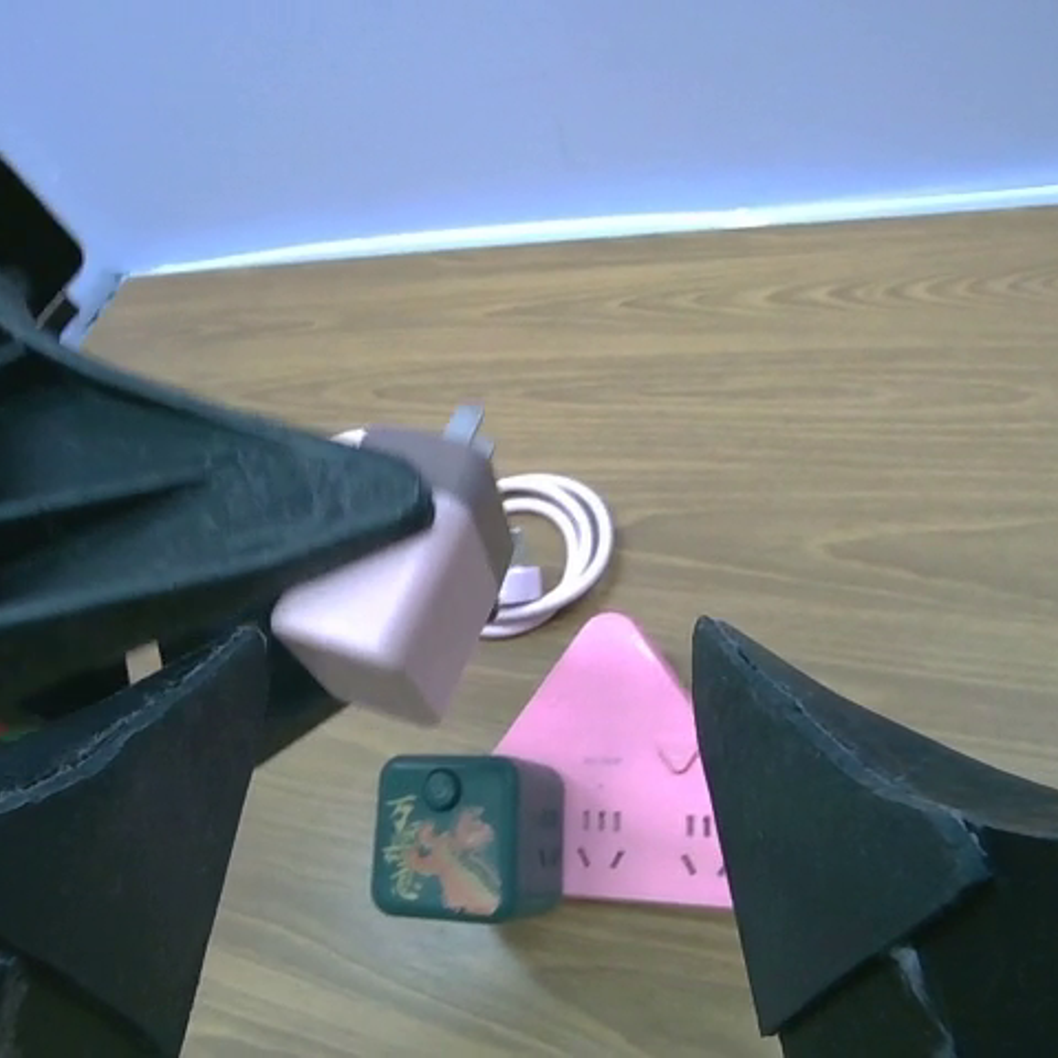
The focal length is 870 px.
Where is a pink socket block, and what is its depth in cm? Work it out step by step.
Pixel: (607, 717)
Opposite edges: (575, 637), (629, 900)
Span in the image = √((629 − 575)² + (900 − 637)²) = 268 px
Actual span ≈ 10.7 cm
Distance from the camera = focal length × actual span ÷ span in the image = 870 × 10.7 ÷ 268 = 34.7 cm
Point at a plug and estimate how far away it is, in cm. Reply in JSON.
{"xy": [382, 629], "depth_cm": 14.6}
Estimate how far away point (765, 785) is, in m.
0.107
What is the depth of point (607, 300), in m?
0.566
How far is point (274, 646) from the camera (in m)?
0.180
